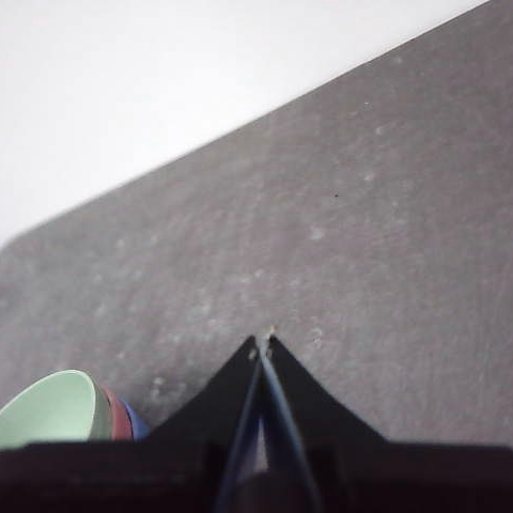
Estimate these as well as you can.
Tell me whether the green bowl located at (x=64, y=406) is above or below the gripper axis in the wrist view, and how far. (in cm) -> down: 19.2
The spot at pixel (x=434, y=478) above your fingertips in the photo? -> no
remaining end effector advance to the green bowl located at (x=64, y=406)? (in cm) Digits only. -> 21.6
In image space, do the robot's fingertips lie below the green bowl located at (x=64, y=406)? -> no
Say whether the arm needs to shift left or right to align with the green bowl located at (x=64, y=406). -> left
